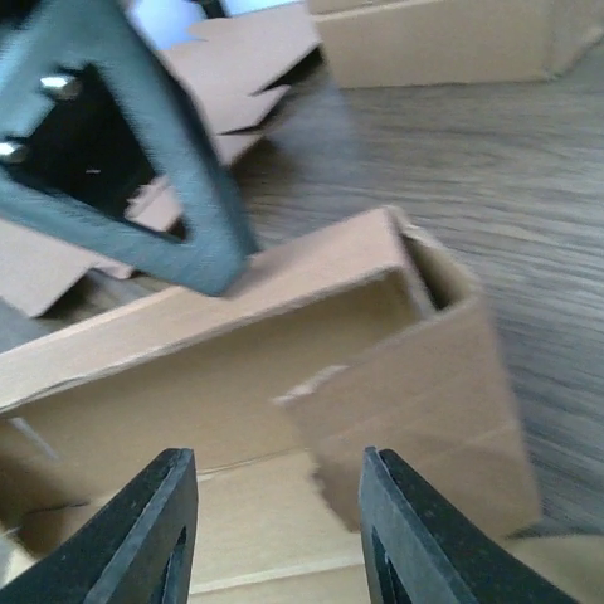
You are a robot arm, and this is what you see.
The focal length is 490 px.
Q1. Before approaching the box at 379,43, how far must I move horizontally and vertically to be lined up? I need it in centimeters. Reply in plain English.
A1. It needs 7.8 centimetres to the right and 9.3 centimetres up.

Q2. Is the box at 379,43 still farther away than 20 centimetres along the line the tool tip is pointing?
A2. yes

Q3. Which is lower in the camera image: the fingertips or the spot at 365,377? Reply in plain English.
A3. The fingertips are lower in the camera image.

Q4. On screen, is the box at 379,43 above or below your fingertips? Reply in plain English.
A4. In the image, the box at 379,43 is above the fingertips.

